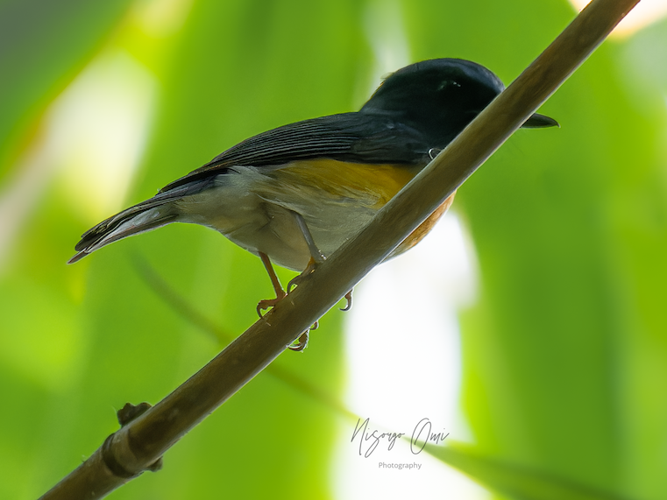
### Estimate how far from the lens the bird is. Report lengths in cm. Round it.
27 cm.

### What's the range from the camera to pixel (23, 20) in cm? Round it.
32 cm from the camera.

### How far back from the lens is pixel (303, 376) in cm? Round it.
31 cm from the camera.

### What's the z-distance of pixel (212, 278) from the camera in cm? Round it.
Looks like 32 cm.

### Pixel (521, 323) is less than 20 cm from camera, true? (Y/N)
N

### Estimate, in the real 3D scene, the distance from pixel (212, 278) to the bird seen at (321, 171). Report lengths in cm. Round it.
My estimate is 8 cm.

